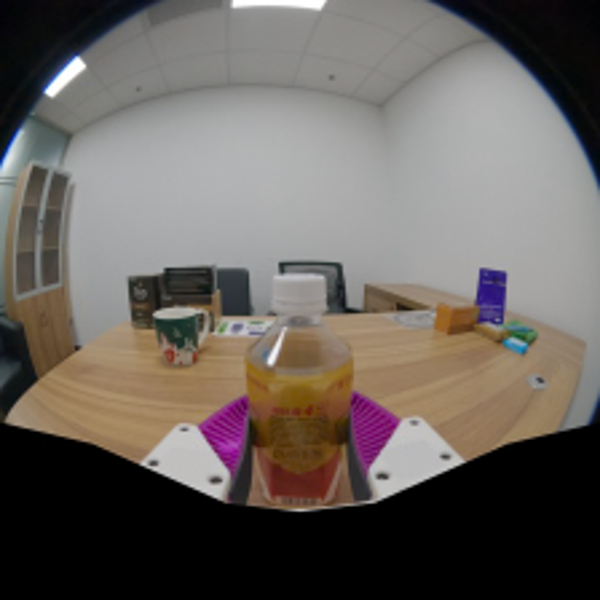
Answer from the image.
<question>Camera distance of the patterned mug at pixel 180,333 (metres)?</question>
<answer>The depth is 0.359 metres.</answer>
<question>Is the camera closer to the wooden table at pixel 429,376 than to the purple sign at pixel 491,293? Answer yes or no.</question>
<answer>Yes</answer>
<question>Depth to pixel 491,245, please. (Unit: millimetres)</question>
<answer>Estimated at 968 millimetres.</answer>
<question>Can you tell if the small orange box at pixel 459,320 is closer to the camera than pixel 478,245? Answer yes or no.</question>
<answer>Yes</answer>
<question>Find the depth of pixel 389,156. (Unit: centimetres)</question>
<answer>182.1 centimetres.</answer>
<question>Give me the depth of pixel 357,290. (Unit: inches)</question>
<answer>78.3 inches.</answer>
